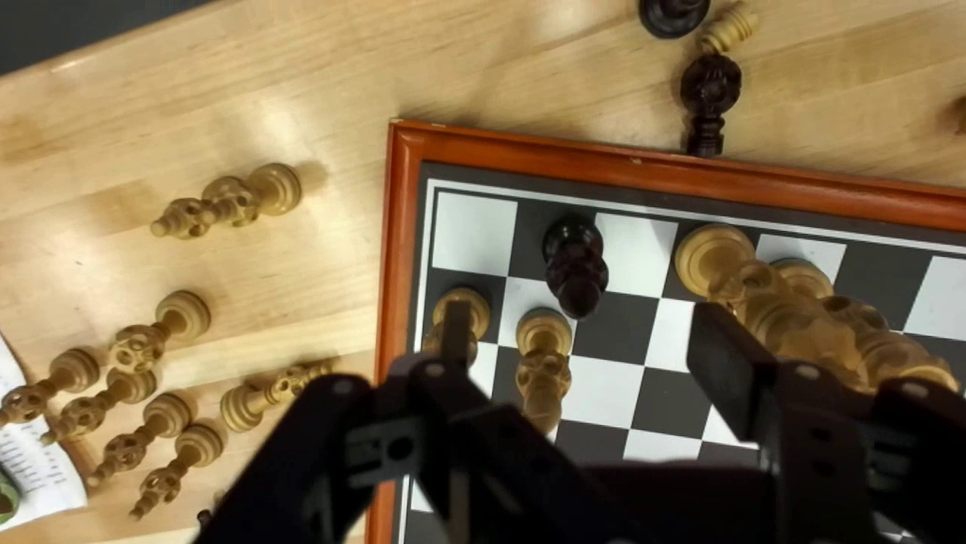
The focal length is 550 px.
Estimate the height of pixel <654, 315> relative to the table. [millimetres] 19mm
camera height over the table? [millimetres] 294mm
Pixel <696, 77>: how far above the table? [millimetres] 18mm
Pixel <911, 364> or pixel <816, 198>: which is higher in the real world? pixel <911, 364>
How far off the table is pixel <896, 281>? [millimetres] 19mm
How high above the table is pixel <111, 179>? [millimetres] 0mm
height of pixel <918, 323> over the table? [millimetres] 19mm
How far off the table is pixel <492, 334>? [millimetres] 19mm
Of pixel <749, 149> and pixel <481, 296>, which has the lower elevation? pixel <749, 149>
